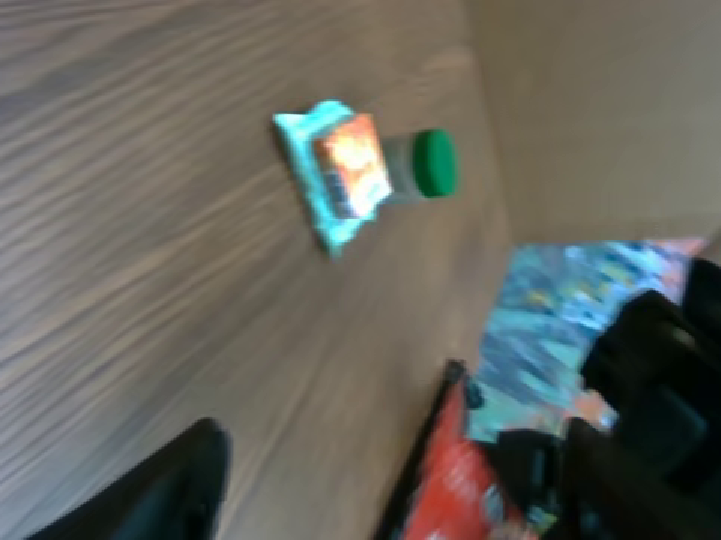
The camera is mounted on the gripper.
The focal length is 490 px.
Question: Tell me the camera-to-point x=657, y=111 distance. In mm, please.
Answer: ~731 millimeters

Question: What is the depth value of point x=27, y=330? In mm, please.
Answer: ~236 millimeters

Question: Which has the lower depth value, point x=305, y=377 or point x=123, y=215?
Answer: point x=123, y=215

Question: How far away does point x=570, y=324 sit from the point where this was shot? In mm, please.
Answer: ~992 millimeters

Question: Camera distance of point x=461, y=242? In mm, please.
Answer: ~733 millimeters

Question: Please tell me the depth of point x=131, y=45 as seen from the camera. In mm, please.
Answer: ~288 millimeters

